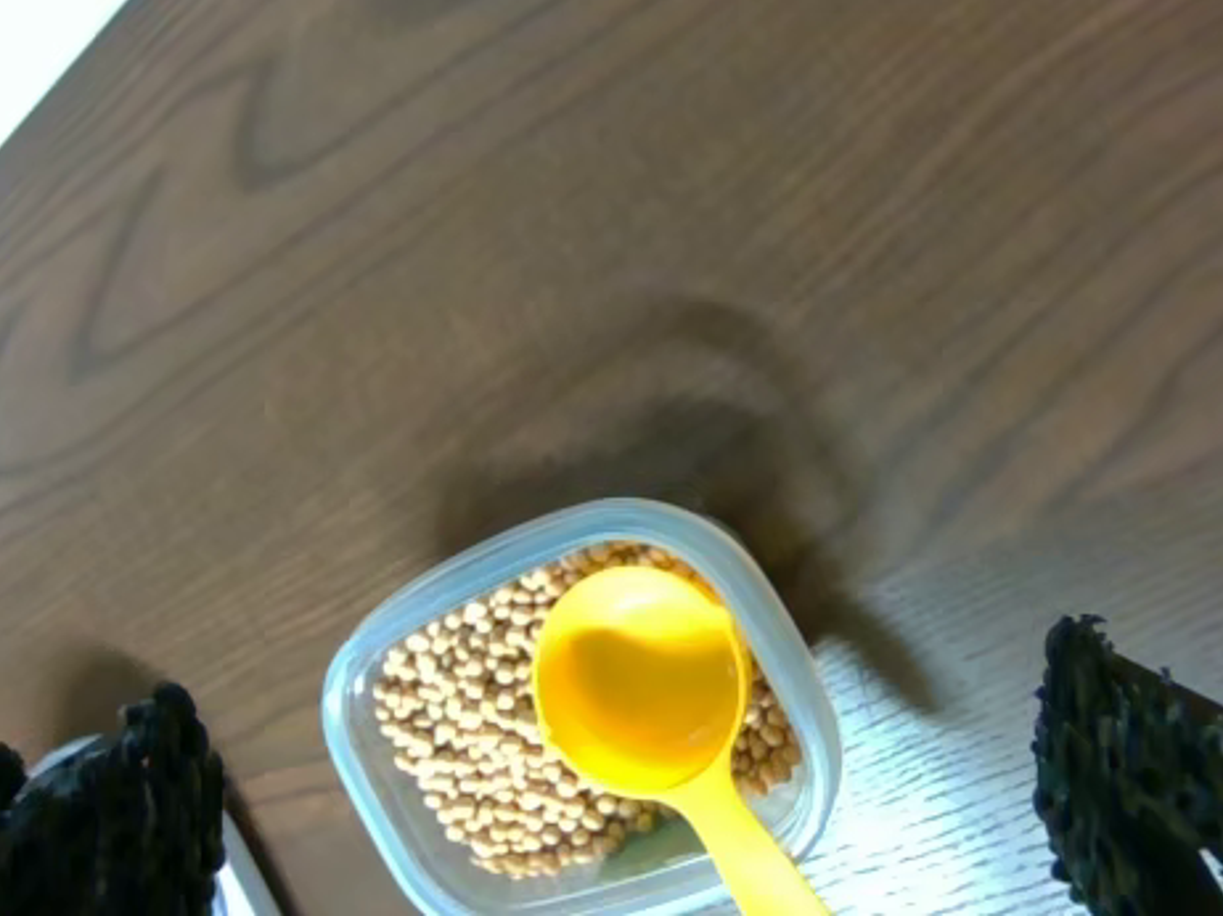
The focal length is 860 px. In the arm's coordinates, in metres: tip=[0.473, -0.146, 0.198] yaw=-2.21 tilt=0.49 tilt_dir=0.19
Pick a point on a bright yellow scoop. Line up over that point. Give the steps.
Bright yellow scoop: at (641, 660)
Going straight down, the gripper lands at: (825, 477)
Gap right in the image ≈ -0.046 m
Gap up in the image ≈ -0.050 m
Image right, in the arm's axes = (cos(yaw), sin(yaw)) = (cos(-2.21), sin(-2.21)) = (-0.597, -0.803)
Image up, in the arm's axes = (-sin(yaw), cos(yaw)) = (0.803, -0.597)
Move = gap right * image right + gap up * image up = -0.046 * (-0.597, -0.803) + (-0.050) * (0.803, -0.597) = (-0.013, 0.067) m
Target = tip + move = (0.473, -0.146) + (-0.013, 0.067) = (0.460, -0.079) m
Length of the move = sqrt((-0.013)^2 + 0.067^2) = 0.068 m
Lined up before the move (within 0.02 m)? 0.068 >= 0.02, so no
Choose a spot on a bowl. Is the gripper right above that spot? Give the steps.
Bowl: at (660, 877)
Going straight down, the gripper lands at: (825, 477)
Gap right in the image ≈ -0.037 m
Gap up in the image ≈ -0.115 m
Image right, in the arm's axes = (cos(yaw), sin(yaw)) = (cos(-2.21), sin(-2.21)) = (-0.597, -0.803)
Image up, in the arm's axes = (-sin(yaw), cos(yaw)) = (0.803, -0.597)
Move = gap right * image right + gap up * image up = -0.037 * (-0.597, -0.803) + (-0.115) * (0.803, -0.597) = (-0.070, 0.098) m
Target = tip + move = (0.473, -0.146) + (-0.070, 0.098) = (0.403, -0.048) m
Length of the move = sqrt((-0.070)^2 + 0.098^2) = 0.120 m
Lined up (within 0.02 m)? 0.120 >= 0.02, so no
